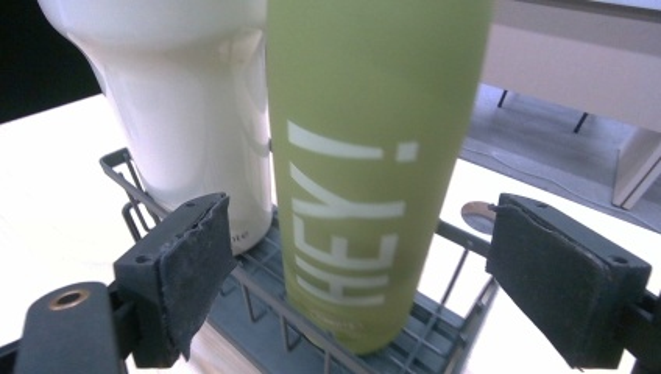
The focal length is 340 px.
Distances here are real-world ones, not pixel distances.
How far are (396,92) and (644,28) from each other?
1487mm

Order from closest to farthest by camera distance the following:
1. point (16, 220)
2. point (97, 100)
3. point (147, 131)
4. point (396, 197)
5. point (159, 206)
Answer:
point (396, 197)
point (147, 131)
point (159, 206)
point (16, 220)
point (97, 100)

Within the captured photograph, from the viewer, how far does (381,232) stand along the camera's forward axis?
116mm

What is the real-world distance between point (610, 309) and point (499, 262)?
0.028 meters

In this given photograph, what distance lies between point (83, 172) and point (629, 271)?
443 millimetres

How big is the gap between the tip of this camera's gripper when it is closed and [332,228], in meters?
0.012

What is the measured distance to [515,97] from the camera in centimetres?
218.8

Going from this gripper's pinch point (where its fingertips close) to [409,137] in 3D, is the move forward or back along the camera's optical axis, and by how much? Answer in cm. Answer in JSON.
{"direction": "back", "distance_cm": 1.8}

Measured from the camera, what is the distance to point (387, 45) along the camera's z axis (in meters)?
0.081

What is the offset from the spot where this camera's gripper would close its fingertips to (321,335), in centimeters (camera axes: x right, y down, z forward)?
(-1.2, 5.2, 2.0)

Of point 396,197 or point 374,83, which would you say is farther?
point 396,197

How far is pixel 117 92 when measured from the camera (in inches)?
5.99

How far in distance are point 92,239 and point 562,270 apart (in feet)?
1.119

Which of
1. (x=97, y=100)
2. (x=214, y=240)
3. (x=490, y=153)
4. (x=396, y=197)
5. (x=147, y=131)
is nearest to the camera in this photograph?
(x=214, y=240)

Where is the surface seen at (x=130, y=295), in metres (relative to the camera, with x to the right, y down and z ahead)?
(-0.038, 0.021, 0.064)

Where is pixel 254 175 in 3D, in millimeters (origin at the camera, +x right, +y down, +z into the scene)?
(-45, -7, 203)

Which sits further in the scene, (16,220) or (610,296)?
(16,220)

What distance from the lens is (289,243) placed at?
142 millimetres

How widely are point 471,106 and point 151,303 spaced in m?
0.097

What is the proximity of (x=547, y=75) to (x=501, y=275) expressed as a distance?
1.539 metres

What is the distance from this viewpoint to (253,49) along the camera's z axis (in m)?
0.156

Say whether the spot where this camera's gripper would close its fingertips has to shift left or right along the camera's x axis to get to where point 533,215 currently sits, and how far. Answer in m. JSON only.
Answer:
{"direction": "right", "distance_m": 0.041}

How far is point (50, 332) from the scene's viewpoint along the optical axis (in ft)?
0.167

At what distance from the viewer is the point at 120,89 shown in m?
0.149

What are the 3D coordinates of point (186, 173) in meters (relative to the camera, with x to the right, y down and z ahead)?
(-0.076, -0.007, 0.178)

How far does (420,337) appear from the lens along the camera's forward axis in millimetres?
196

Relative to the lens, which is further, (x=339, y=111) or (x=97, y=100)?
(x=97, y=100)
